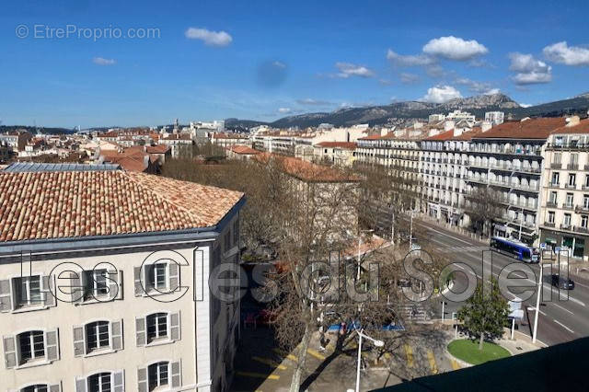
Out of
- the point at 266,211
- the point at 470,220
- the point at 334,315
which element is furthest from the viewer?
the point at 470,220

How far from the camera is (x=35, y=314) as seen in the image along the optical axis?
16203mm

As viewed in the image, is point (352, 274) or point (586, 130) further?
point (586, 130)

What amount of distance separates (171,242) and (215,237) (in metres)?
1.78

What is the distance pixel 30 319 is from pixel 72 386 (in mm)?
2982

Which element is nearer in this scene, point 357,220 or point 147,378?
point 147,378

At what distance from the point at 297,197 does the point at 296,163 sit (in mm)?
13712

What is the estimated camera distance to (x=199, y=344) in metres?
18.9

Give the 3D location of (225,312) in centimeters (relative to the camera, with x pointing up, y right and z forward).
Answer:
(-602, -354, 2369)

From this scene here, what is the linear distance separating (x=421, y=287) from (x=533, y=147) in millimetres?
33208

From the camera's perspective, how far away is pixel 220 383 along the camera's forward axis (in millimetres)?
21797

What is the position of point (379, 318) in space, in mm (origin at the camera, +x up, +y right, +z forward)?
(-6627, 4591, 24719)

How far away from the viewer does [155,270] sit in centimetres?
1794

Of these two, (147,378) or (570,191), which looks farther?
(570,191)

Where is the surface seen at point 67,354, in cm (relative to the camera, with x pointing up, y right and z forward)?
(-580, -828, 1673)

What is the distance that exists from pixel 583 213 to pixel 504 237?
10166mm

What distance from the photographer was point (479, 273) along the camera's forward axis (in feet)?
139

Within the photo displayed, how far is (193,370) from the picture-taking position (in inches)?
745

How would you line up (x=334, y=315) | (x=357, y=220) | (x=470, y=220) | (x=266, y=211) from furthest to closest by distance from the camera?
(x=470, y=220) → (x=266, y=211) → (x=357, y=220) → (x=334, y=315)

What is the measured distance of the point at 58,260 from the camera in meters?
16.3

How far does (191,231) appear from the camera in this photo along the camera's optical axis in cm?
1814

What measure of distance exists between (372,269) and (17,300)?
17.9 m

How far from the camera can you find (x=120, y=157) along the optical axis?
6253 centimetres
